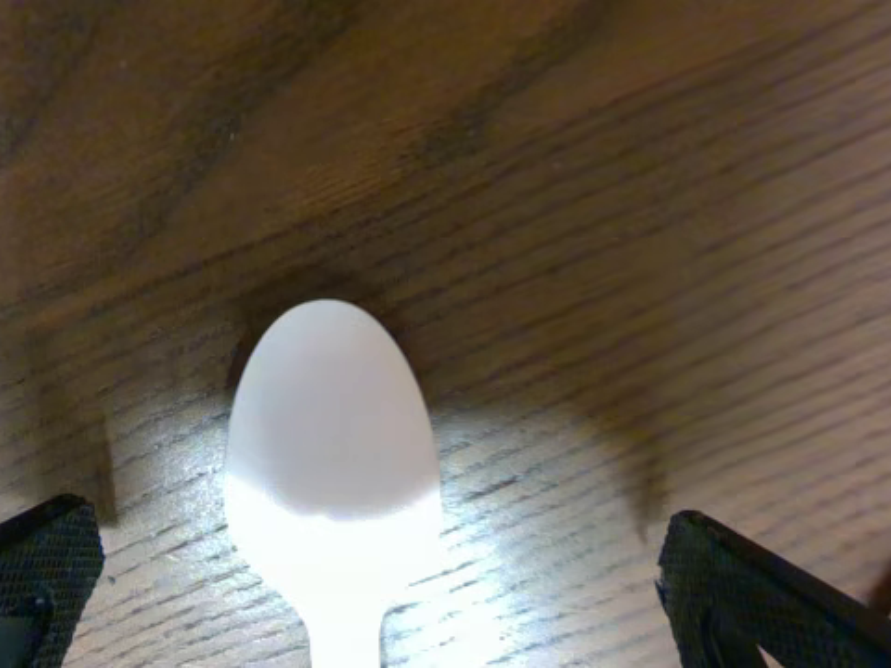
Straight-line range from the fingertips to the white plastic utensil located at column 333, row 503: 10 millimeters.
